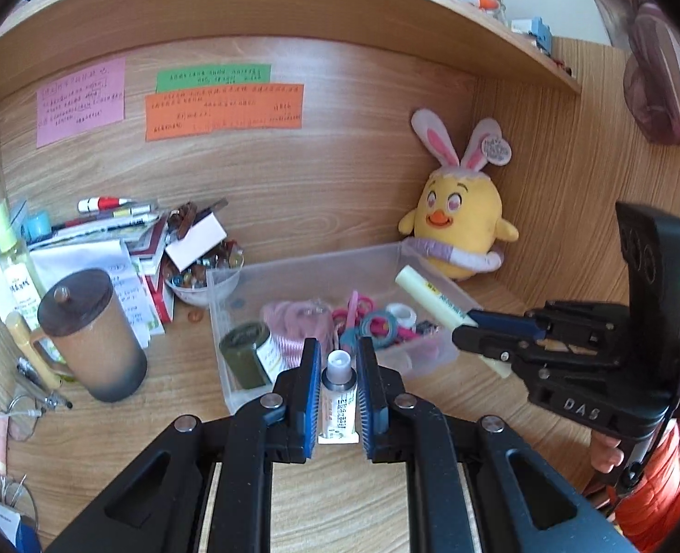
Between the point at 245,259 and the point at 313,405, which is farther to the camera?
the point at 245,259

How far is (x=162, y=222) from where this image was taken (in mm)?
289

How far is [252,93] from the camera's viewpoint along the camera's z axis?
290mm

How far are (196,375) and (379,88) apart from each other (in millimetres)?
442

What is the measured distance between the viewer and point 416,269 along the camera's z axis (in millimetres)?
359

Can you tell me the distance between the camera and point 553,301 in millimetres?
167

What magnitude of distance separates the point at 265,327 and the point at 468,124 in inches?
19.48

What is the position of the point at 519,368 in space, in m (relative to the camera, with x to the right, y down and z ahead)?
(0.092, 0.047, 0.119)

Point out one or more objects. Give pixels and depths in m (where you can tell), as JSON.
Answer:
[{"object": "lidded brown mug", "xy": [89, 337]}, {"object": "green jar", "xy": [243, 353], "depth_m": 0.180}, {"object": "yellow plush chick", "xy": [460, 222], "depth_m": 0.374}, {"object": "small white tube", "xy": [339, 404], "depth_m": 0.117}, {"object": "clear plastic bin", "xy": [294, 266]}, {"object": "spray bottle", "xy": [13, 259]}]

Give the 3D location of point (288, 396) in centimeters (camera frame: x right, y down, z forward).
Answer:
(-1.7, 3.9, 8.5)

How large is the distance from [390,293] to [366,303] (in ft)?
0.212

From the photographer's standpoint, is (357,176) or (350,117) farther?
(357,176)

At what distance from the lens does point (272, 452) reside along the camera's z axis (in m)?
0.067

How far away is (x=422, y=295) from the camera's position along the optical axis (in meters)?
0.182

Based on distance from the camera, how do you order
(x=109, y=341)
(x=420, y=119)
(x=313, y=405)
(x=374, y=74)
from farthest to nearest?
(x=420, y=119)
(x=374, y=74)
(x=109, y=341)
(x=313, y=405)

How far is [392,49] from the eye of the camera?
0.300 m

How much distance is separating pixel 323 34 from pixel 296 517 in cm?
48.6

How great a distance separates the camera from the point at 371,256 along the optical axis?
36.3 cm
